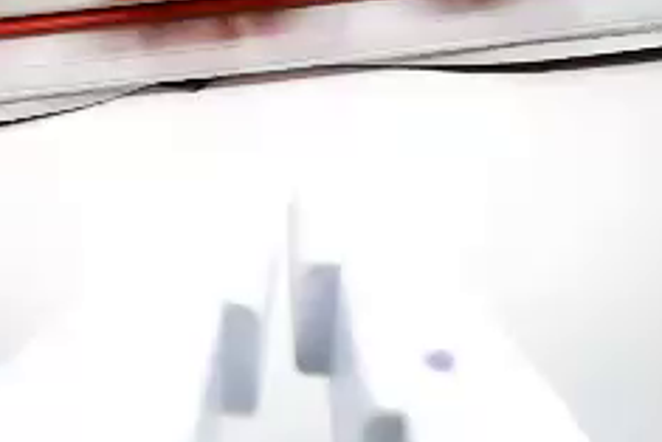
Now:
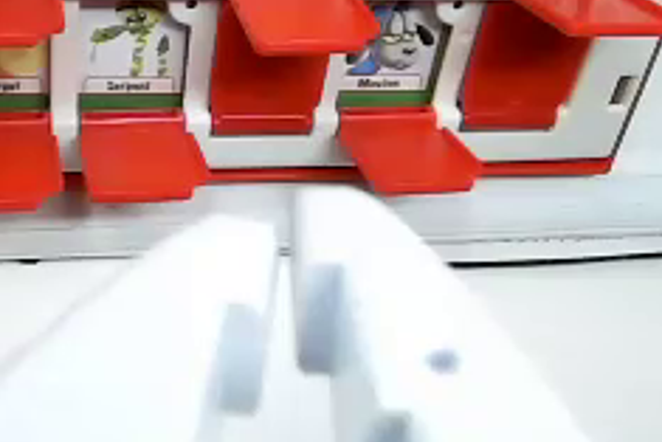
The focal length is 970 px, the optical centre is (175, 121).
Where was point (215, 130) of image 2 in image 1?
out of view
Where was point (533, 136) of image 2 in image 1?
out of view
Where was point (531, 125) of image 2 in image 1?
out of view
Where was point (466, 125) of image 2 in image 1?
out of view
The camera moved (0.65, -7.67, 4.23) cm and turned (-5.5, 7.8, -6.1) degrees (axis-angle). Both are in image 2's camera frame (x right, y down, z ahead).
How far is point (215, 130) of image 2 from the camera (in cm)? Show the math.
Same point in image 1: out of view, so can't triangulate
Estimated depth ≈ 23.5 cm
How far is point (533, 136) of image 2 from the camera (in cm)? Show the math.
Same point in image 1: out of view, so can't triangulate
Estimated depth ≈ 25.2 cm
